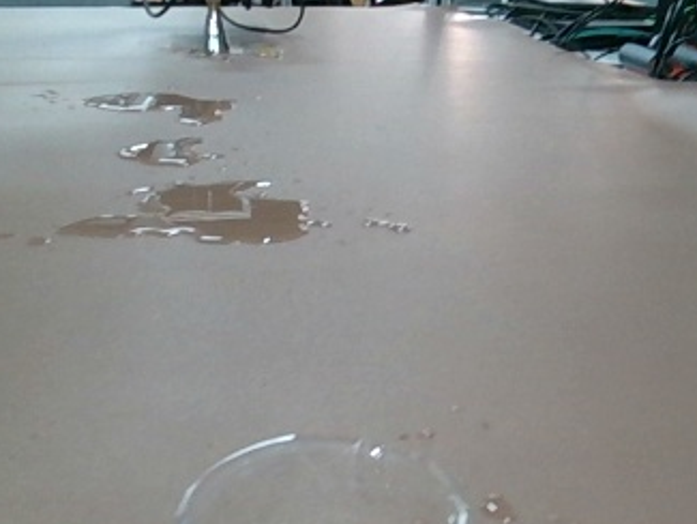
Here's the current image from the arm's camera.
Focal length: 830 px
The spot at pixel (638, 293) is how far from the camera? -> 386 millimetres.
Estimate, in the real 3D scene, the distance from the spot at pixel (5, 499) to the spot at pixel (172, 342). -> 107 millimetres.
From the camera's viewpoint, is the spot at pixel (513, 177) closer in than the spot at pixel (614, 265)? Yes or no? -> No.
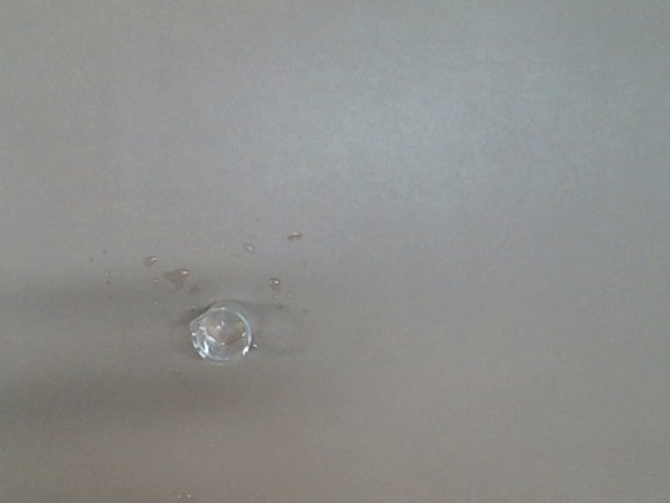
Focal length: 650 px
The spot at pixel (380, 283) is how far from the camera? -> 619 millimetres.
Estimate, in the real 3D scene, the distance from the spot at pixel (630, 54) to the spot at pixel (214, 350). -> 469 millimetres.
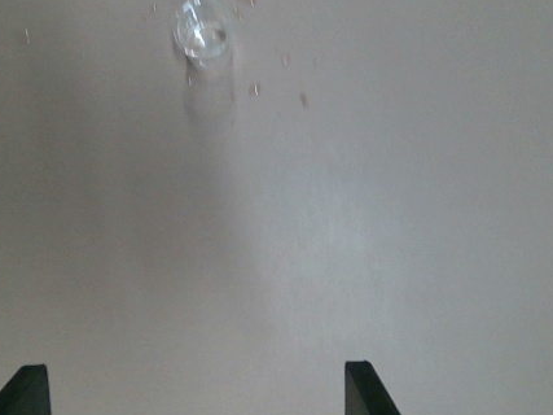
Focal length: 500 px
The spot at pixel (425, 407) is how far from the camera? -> 492 millimetres.
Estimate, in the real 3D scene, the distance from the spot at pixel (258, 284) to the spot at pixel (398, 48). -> 262 millimetres.
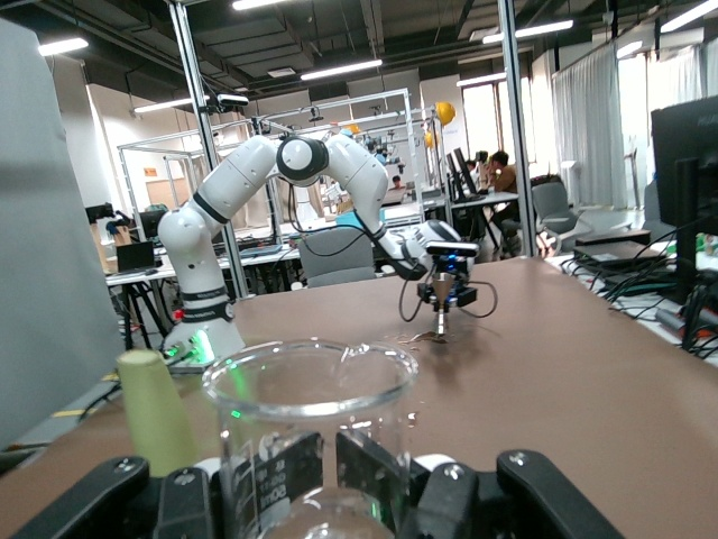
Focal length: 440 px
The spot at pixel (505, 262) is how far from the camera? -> 1633 millimetres.
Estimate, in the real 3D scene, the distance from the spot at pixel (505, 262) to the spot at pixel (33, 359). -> 1701 millimetres.
